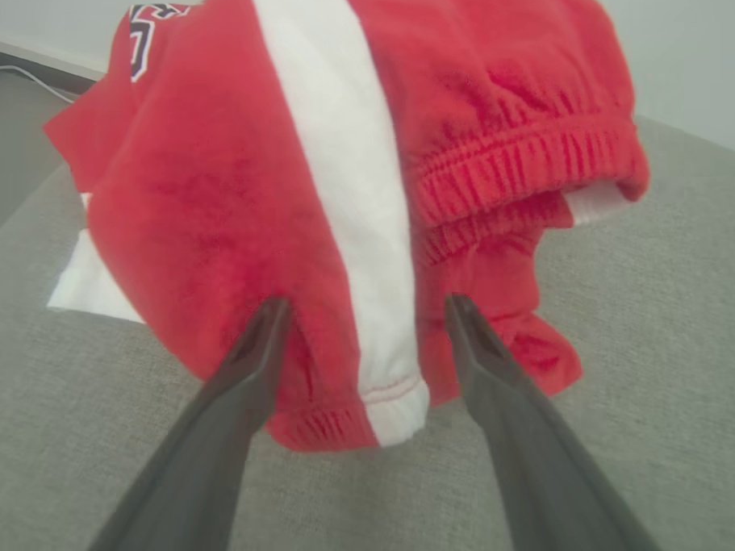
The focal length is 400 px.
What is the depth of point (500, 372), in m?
0.077
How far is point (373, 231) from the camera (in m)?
0.081
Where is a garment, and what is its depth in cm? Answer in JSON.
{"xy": [205, 213], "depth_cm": 8.6}
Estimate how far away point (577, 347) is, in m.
0.177
